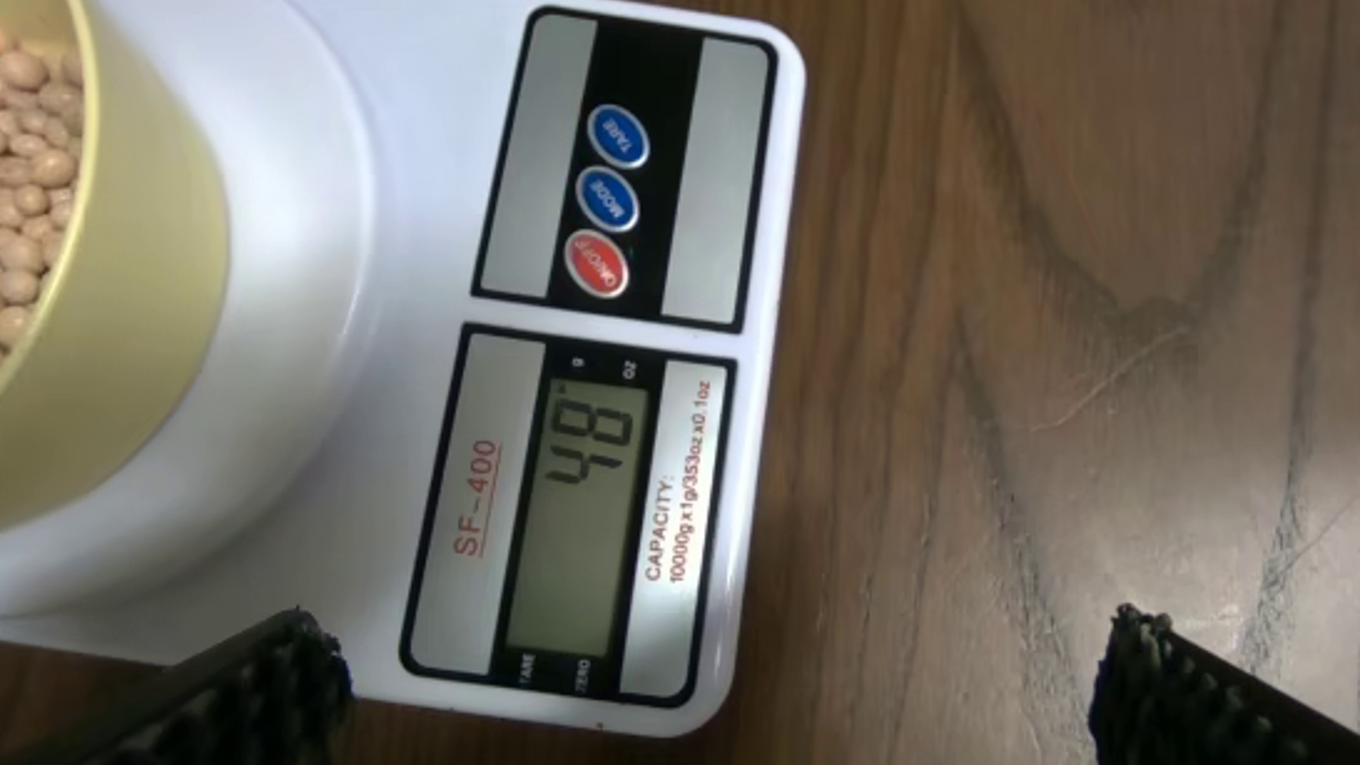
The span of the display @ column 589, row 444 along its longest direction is 51 millimeters.
